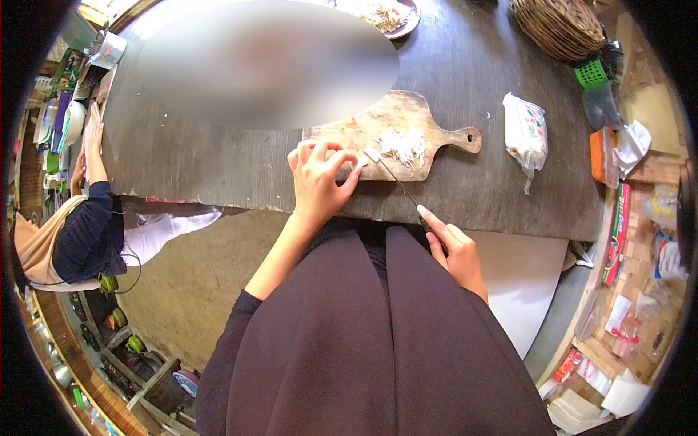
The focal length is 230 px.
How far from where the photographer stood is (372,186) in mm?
378

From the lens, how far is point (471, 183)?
1.240 ft

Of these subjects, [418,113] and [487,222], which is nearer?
[418,113]

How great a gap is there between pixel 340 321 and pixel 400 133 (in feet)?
0.983

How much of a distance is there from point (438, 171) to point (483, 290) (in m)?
0.216

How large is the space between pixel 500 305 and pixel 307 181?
0.653 meters

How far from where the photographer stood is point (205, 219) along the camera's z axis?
1.122 meters

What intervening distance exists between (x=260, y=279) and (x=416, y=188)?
30.4 cm

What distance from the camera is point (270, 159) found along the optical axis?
0.373 m

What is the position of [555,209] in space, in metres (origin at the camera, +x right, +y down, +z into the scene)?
(0.504, -0.014, 0.387)

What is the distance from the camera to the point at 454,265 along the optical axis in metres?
0.288

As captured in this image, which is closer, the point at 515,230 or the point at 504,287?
the point at 515,230

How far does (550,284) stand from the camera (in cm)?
53.0

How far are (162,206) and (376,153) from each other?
950 millimetres

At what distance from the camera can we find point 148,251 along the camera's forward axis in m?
0.639

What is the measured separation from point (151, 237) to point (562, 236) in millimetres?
1414

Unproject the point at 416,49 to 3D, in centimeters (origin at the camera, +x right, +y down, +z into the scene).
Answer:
(12.5, -32.6, 34.0)

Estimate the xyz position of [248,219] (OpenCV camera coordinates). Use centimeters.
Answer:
(-68.6, 2.8, 136.8)

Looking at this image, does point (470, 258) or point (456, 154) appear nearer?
point (470, 258)

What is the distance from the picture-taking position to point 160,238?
0.722 meters

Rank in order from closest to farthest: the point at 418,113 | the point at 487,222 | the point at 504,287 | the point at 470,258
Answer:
the point at 470,258
the point at 418,113
the point at 487,222
the point at 504,287

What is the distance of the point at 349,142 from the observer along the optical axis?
1.167ft

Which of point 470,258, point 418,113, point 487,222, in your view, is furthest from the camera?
point 487,222
